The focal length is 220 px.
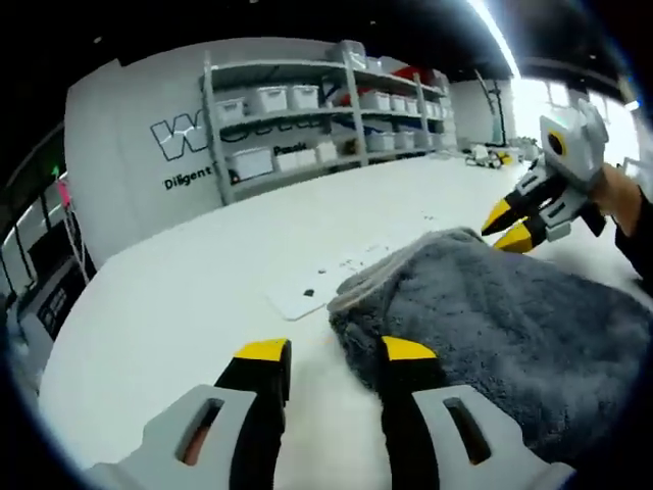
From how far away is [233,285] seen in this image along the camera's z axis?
0.242m

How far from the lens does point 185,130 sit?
168.2cm

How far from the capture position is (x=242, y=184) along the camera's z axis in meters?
1.733

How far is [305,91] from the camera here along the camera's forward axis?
169.3cm

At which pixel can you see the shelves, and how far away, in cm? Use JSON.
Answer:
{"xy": [327, 112], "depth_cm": 192.5}

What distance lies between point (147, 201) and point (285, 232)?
7.343 feet

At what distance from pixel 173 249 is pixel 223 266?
227mm

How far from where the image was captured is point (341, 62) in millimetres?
1914

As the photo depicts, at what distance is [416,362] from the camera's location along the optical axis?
0.253 feet

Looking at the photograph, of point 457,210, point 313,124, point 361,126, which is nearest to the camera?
point 457,210

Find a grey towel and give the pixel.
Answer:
(510, 316)

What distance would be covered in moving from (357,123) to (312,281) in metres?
2.377

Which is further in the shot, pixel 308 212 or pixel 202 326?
pixel 308 212

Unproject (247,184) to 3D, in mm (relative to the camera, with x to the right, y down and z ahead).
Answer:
(-726, -530, 1760)

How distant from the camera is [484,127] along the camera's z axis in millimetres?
3813

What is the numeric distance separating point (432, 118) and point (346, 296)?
13.431 feet

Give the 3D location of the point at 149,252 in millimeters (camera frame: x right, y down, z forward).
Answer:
(-466, 21, 416)

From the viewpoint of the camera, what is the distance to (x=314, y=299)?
202 millimetres

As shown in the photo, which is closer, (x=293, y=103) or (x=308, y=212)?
(x=308, y=212)

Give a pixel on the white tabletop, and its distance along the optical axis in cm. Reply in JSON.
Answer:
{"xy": [184, 296], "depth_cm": 22.9}
